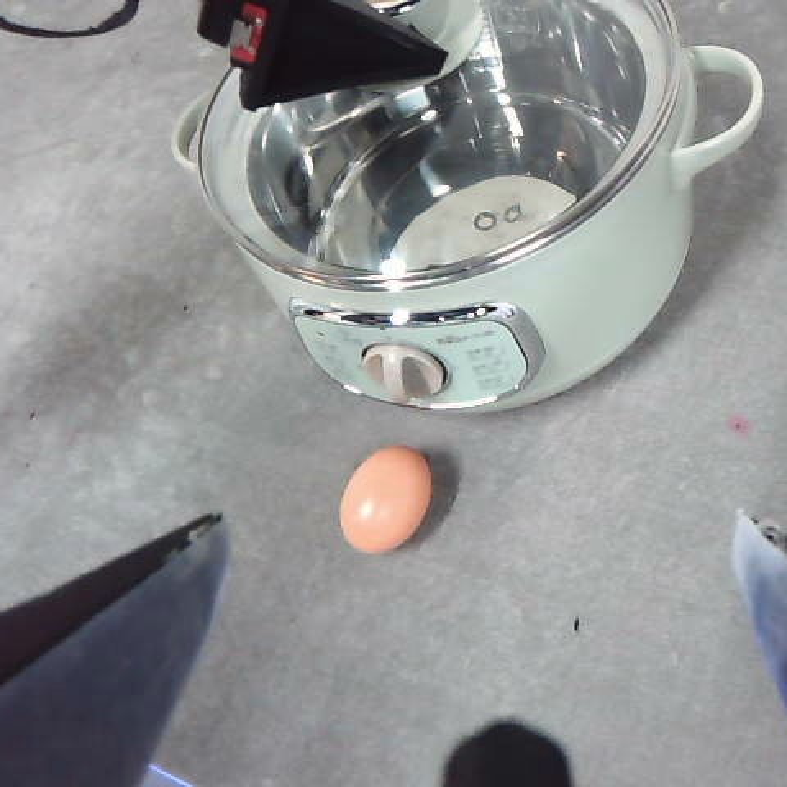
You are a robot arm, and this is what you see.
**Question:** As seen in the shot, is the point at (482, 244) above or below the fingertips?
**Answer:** above

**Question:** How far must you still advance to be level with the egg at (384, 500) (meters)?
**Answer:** about 0.211 meters

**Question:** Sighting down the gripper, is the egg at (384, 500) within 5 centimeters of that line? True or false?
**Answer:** false

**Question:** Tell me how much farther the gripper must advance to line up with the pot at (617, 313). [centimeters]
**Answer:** about 23.8 centimeters

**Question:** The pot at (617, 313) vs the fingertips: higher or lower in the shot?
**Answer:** higher

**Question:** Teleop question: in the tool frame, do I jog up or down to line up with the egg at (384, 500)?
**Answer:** down

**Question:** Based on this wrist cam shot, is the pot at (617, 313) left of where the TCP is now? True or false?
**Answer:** false

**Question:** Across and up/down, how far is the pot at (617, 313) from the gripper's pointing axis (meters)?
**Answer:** right 0.059 meters, then down 0.024 meters

